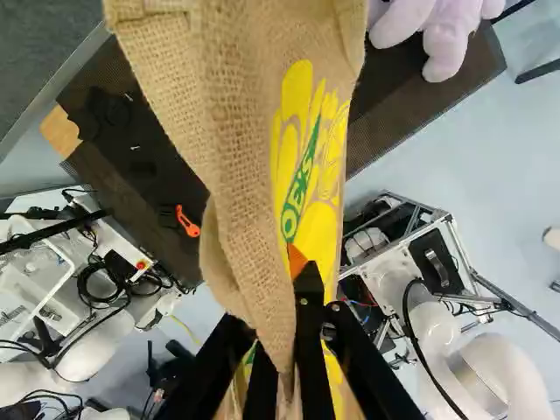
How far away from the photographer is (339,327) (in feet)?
0.376

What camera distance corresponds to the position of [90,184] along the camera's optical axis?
0.575 meters

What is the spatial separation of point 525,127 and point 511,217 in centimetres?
53.3

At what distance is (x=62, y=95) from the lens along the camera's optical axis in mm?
501

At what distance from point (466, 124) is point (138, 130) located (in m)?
1.514

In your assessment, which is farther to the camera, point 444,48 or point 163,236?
point 163,236

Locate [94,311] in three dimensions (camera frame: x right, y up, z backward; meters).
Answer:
(-0.734, -0.348, -0.777)

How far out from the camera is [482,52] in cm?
49.0

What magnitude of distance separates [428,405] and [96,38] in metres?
1.098

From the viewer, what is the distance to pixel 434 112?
1.748ft

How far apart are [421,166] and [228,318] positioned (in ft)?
4.530

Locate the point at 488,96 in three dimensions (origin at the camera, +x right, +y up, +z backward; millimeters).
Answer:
(1071, 654, -1092)

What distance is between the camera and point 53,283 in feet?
1.834

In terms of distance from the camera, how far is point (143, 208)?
0.601 meters

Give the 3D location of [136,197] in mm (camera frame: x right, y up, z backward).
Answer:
(-431, 61, -590)

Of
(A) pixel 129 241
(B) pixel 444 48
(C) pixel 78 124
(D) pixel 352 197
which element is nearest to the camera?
(B) pixel 444 48

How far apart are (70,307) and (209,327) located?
0.970 metres

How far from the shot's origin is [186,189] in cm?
58.7

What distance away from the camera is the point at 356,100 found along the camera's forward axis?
52.3cm

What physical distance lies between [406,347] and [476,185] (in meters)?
1.014

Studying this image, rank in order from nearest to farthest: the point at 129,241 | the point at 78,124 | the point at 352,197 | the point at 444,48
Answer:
the point at 444,48
the point at 78,124
the point at 129,241
the point at 352,197

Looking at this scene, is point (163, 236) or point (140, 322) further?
point (140, 322)

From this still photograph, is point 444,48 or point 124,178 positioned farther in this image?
point 124,178
